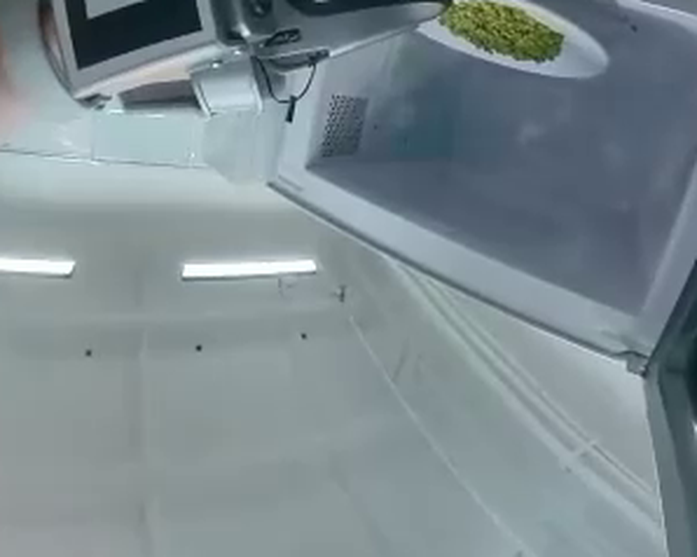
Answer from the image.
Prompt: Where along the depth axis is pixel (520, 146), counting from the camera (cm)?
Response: approximately 39.3 cm

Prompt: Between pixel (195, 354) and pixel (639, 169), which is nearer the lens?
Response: pixel (639, 169)

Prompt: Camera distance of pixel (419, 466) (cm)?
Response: approximately 295.5 cm

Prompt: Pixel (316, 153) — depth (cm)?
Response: approximately 30.4 cm

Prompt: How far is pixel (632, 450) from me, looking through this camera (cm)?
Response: approximately 195.1 cm

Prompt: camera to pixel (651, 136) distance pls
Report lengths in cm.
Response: approximately 27.6 cm

